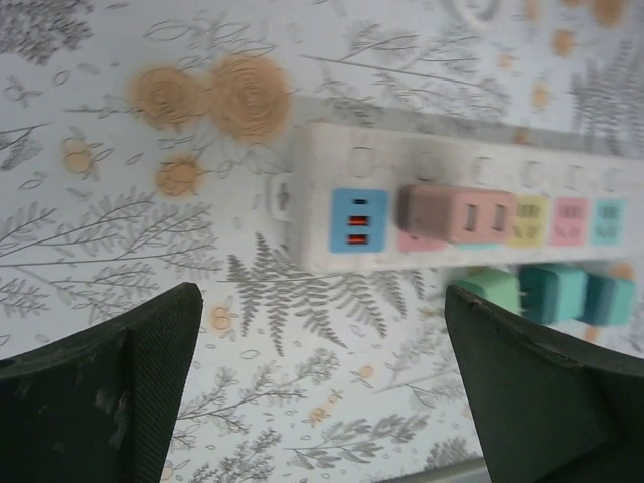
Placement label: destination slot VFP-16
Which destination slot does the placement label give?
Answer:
VFP-16
In the actual world, the strip located at (332, 176) is how far from the point located at (455, 214), in m?
Answer:
0.064
Estimate how far from the lens the point located at (455, 214) is. (in m)
Answer:
0.180
For this image, determine the depth of the strip located at (332, 176). (in m)
Answer:
0.203
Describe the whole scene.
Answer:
A long white object with a row of coloured squares along it lies on a white surface printed with grey and orange plant designs. A pinkish-brown block with two slots rests on it, and a few green and teal blocks sit beside it. Two dark gripper fingers reach in from the bottom corners.
The point at (164, 365) is how far from the point at (407, 165), in m?
Answer:
0.160
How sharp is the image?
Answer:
Soft and blurry, especially toward the right
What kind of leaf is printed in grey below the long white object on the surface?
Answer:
Fern
